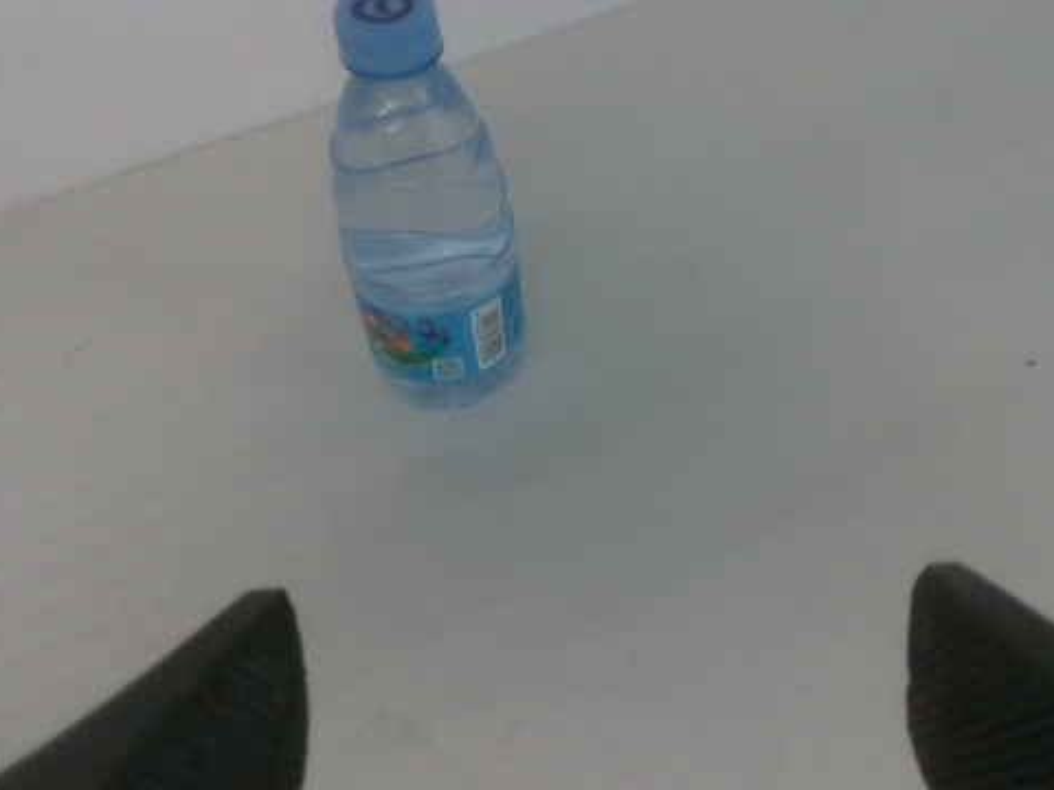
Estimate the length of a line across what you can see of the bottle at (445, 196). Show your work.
Physical span: about 5.9 cm
Edge pixels: (337, 211), (506, 188)
Span in pixels = sqrt((506 - 337)^2 + (211 - 188)^2) = 171 px
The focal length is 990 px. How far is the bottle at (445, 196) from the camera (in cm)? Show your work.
Depth = focal length * physical span / span in pixels = 990 * 5.9 / 171 = 34.2 cm
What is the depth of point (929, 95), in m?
0.576
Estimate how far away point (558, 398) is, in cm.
43.1
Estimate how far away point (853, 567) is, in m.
0.363
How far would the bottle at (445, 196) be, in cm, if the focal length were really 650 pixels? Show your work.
Depth = focal length * physical span / span in pixels = 650 * 5.9 / 171 = 22.4 cm
